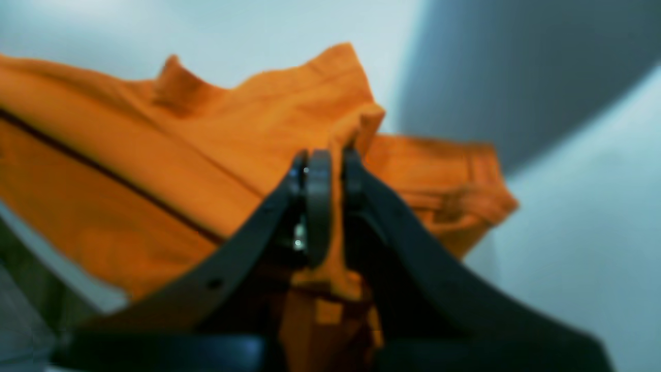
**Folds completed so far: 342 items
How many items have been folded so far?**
So far, 342 items have been folded.

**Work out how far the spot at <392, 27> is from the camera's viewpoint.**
0.160 metres

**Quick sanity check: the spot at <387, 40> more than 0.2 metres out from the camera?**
no

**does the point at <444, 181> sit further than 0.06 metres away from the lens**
yes

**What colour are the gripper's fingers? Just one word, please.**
Black

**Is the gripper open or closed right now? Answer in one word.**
Closed

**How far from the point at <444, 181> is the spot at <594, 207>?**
0.067 metres

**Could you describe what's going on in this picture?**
A dark gripper reaches in from the bottom of the view and is pinching a fold of crumpled orange fabric. The fabric lies over a pale, smooth surface with a dark shadow at the upper right. The whole picture is rather blurry.

